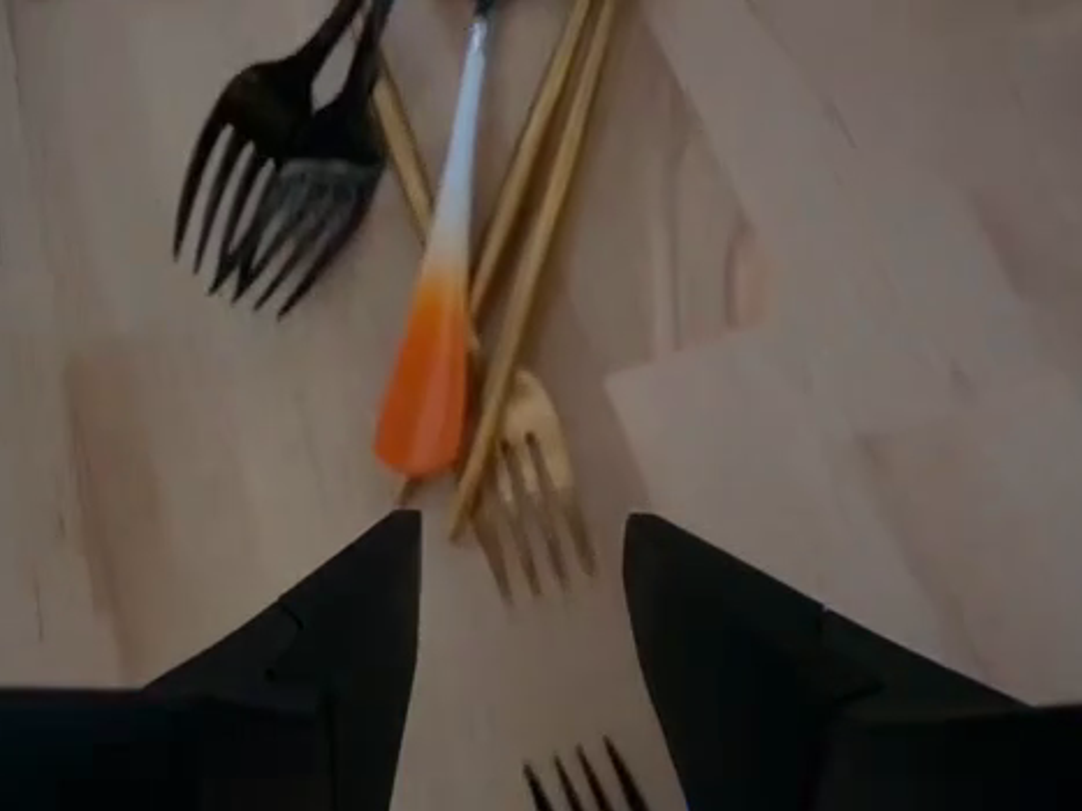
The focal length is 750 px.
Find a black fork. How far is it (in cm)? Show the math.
Pixel: (265, 105)
Edges: (215, 108), (291, 148)
Size in pixels = √((291 - 215)² + (148 - 108)²) = 86 px
Actual size ≈ 2.4 cm
Depth = focal length × actual size / size in pixels = 750 × 2.4 / 86 = 20.9 cm
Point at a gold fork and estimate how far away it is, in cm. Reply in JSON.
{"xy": [543, 501], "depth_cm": 17.6}
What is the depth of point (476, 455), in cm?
17.2
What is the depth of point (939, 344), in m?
0.17
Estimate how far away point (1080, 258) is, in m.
0.16
